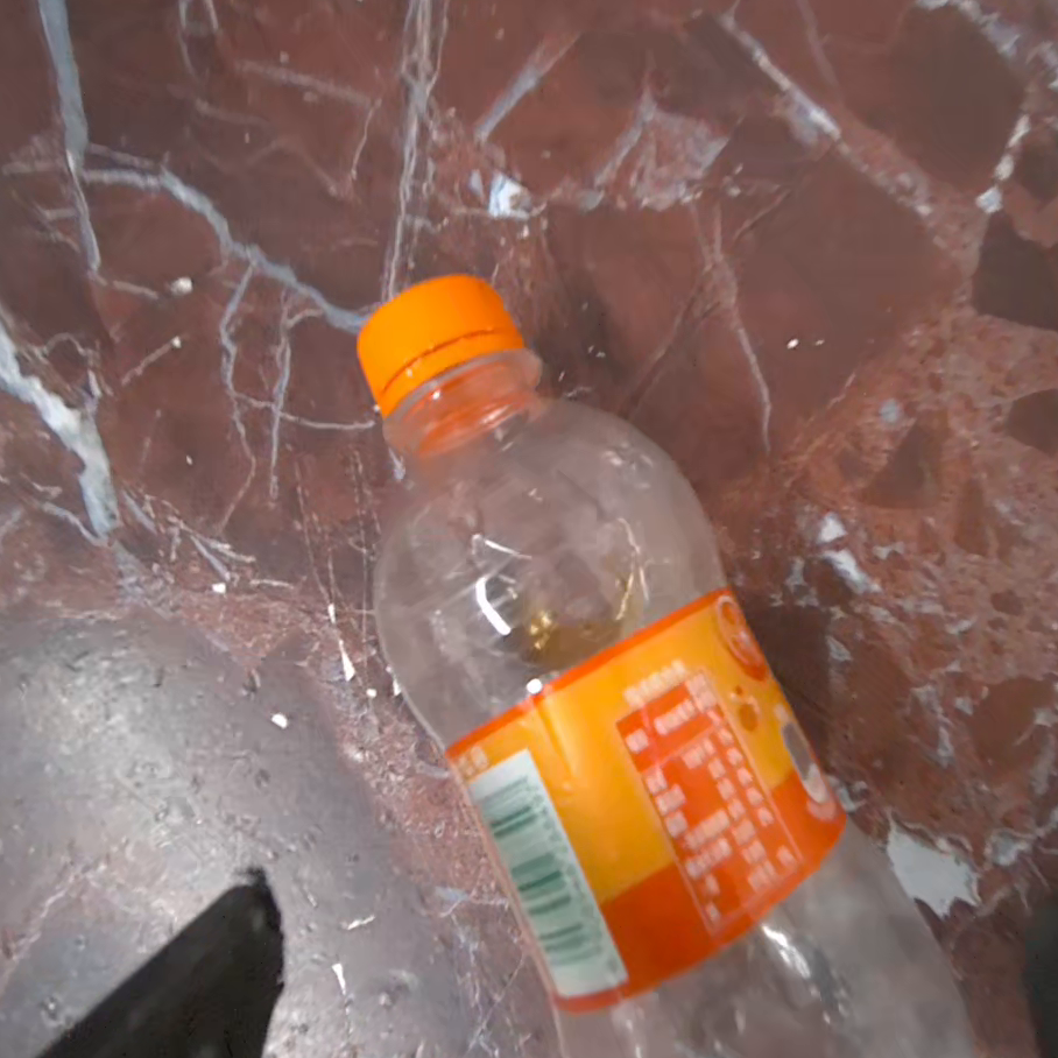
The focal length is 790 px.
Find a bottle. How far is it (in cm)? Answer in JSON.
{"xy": [760, 1015], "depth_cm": 10.9}
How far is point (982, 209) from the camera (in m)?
0.197
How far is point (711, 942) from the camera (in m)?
0.109
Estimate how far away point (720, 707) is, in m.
0.120
